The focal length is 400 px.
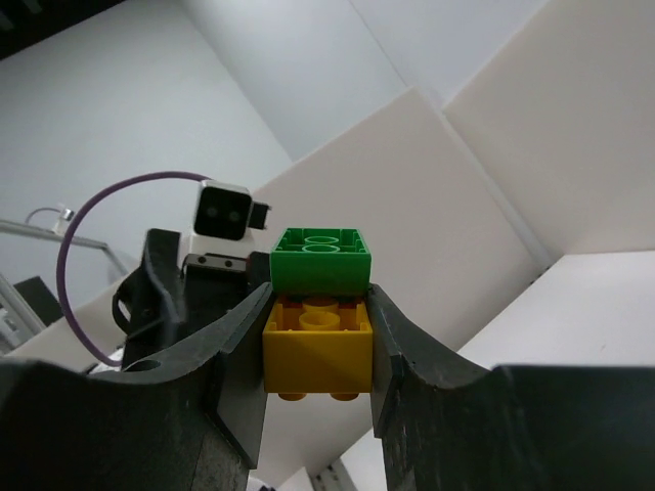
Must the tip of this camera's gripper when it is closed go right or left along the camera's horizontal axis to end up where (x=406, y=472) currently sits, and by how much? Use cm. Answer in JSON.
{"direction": "right", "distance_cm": 1.8}

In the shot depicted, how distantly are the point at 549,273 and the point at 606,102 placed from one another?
0.41 meters

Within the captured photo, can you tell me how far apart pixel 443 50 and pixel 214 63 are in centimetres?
162.3

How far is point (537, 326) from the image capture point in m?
0.77

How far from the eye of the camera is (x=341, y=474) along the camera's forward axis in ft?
2.47

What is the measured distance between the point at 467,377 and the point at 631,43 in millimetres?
715

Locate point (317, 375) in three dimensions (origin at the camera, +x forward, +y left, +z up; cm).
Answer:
(10.8, 0.5, -3.6)

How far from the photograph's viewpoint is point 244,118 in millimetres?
2134

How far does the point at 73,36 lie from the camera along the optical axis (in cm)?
200.8

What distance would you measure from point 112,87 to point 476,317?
2060 millimetres

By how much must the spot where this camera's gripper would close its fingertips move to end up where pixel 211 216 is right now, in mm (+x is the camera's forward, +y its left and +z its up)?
(167, 93, 40)

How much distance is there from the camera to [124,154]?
6.583 ft

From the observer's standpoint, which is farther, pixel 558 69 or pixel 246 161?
pixel 246 161

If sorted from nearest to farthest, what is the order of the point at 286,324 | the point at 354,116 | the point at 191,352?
the point at 191,352, the point at 286,324, the point at 354,116

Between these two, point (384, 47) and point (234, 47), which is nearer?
point (384, 47)

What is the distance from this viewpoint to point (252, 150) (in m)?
2.13

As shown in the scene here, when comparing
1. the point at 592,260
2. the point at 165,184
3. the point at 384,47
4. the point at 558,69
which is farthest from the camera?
the point at 165,184

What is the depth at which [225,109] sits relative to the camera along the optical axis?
2.12m

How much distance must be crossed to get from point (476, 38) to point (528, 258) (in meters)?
0.55

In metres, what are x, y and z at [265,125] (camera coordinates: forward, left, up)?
(2.168, 0.384, 0.634)

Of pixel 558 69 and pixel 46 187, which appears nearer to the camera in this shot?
pixel 558 69

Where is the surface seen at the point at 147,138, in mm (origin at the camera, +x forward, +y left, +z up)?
(2033, 961, 530)

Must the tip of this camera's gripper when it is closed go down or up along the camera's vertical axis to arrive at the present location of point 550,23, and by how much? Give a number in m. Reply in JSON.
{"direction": "up", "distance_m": 0.377}

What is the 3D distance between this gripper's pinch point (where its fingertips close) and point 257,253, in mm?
175

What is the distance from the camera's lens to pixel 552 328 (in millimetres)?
733

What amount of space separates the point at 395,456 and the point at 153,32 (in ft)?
8.22

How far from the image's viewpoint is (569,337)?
26.78 inches
